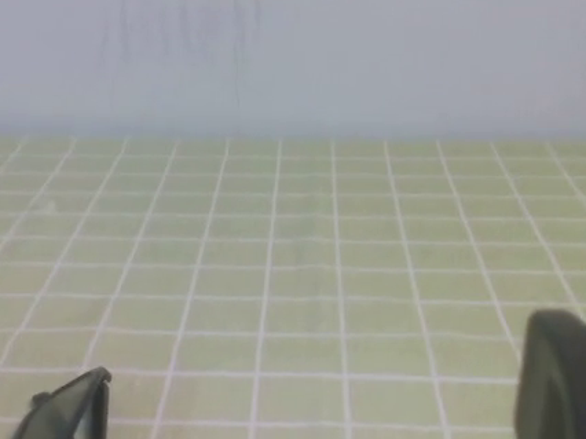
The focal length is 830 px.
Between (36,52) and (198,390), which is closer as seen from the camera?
(198,390)

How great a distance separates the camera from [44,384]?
0.47 meters

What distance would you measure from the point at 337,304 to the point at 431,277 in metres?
0.08

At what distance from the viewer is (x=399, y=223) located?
0.66 metres

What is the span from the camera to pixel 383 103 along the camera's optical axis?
77.8 centimetres

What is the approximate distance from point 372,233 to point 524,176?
0.583 feet

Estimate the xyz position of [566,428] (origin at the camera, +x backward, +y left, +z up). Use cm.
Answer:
(-9.1, -2.9, -2.2)

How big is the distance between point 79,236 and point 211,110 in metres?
0.21

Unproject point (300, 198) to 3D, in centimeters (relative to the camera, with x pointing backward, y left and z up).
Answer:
(-69.6, -0.6, 1.7)

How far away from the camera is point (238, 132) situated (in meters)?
0.80

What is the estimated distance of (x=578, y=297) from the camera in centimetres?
56.4

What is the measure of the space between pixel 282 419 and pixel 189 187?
12.10 inches

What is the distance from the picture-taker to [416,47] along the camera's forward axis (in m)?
0.75

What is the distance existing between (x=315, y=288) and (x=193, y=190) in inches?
7.32

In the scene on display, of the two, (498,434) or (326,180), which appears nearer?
(498,434)

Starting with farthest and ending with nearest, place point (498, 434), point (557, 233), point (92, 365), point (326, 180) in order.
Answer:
1. point (326, 180)
2. point (557, 233)
3. point (92, 365)
4. point (498, 434)

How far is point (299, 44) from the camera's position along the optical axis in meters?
0.75

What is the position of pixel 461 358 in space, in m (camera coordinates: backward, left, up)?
(-0.502, -0.100, -0.083)

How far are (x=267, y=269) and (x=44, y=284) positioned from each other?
0.15 meters

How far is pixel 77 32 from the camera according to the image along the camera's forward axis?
75.7 cm

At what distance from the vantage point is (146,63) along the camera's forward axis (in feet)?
2.52

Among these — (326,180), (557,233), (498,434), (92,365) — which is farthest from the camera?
(326,180)

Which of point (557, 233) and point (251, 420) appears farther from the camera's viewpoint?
point (557, 233)
